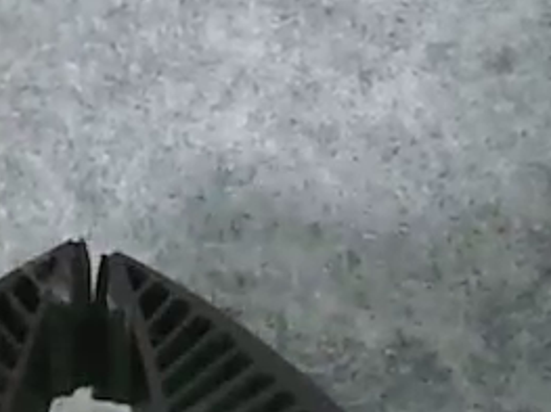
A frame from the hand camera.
### The spot at pixel (539, 166) — depth?
[A] 43 mm [B] 104 mm [C] 161 mm [D] 67 mm
C

### How far away from the viewer does the spot at pixel (172, 147) sit?
[A] 162 mm [B] 93 mm
A

### Depth estimate for the spot at pixel (250, 231), please.
[A] 159 mm [B] 90 mm
A

### Tell me the distance from the viewpoint to the spot at pixel (497, 226).
[A] 159 mm [B] 77 mm
A

